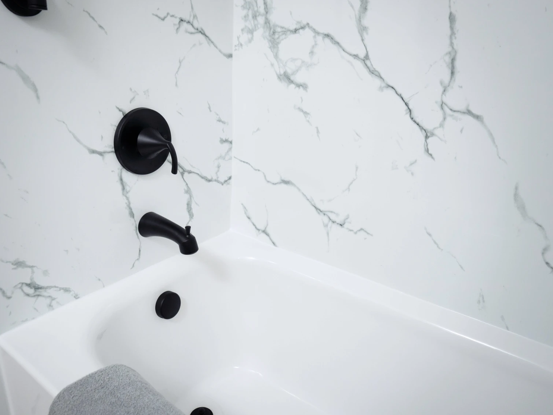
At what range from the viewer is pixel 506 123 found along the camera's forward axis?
72cm

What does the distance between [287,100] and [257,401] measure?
2.60 ft

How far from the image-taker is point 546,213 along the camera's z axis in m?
0.72

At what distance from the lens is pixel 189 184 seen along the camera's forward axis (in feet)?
3.31

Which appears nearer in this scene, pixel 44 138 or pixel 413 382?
pixel 44 138

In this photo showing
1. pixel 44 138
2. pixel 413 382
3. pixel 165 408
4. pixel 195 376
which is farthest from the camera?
pixel 195 376

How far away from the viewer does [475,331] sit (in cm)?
81

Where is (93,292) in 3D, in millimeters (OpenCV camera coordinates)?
(-404, 186, 840)

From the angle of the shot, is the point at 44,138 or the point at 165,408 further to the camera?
the point at 44,138

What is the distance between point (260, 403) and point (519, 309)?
0.66 meters

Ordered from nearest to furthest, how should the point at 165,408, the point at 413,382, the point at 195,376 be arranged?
the point at 165,408 → the point at 413,382 → the point at 195,376

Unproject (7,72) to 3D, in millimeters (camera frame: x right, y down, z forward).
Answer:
(-435, -219, 611)

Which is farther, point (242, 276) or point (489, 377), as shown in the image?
point (242, 276)

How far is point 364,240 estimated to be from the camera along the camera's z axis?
943 mm

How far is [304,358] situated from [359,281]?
26cm

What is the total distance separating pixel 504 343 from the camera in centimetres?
78

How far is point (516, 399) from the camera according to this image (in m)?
0.76

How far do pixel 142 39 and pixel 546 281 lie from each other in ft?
3.05

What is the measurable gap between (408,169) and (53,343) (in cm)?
77

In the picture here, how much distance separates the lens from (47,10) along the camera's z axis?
64 centimetres

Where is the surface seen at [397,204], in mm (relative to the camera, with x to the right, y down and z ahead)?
(267, -8, 870)

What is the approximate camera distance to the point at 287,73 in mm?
947

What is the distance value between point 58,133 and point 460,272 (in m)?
0.84
